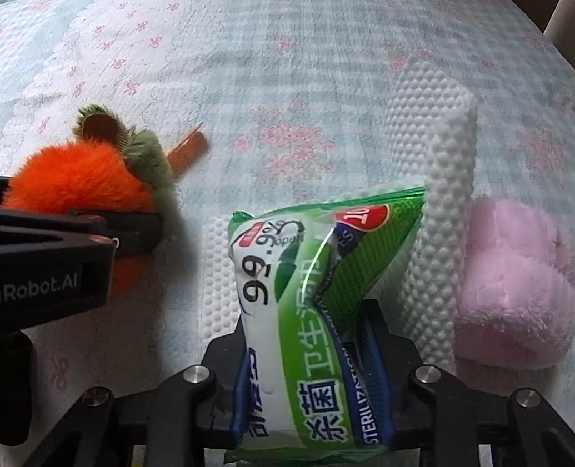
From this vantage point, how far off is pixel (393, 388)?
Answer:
The distance between the lens and pixel (393, 388) is 73 mm.
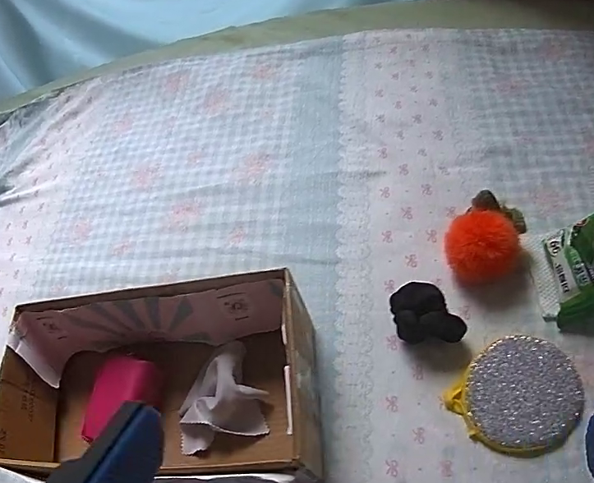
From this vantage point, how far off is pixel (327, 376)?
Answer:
The distance between the lens and pixel (327, 376) is 468 mm.
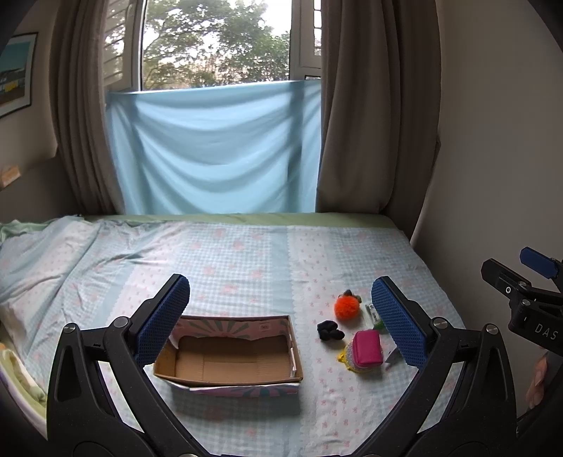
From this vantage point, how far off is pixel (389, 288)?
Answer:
The distance between the lens and pixel (389, 288) is 89 mm.
